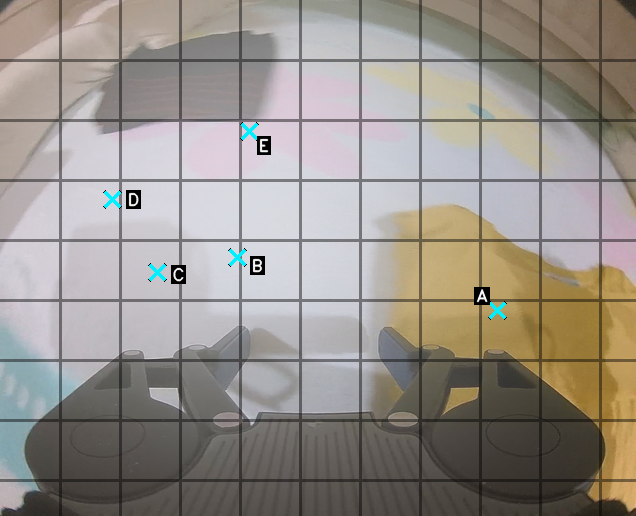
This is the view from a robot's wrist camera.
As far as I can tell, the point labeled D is 192 millimetres from the camera.
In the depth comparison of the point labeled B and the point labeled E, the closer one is the point labeled B.
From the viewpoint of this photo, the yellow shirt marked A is 186 millimetres away.
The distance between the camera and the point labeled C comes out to 169 millimetres.
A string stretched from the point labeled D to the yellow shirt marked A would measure 307 millimetres.
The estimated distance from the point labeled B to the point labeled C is 54 millimetres.
